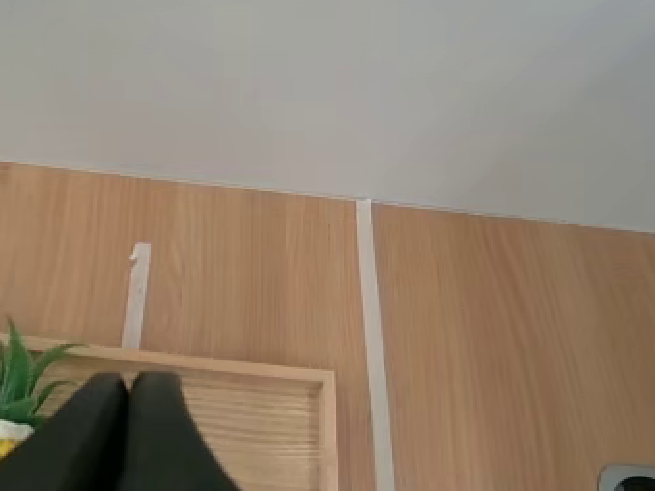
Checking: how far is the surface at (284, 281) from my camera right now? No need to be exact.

53 cm

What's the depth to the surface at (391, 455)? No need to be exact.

49 cm

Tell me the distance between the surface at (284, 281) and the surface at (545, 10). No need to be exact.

24 cm

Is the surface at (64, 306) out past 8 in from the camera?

yes

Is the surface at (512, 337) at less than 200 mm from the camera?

no

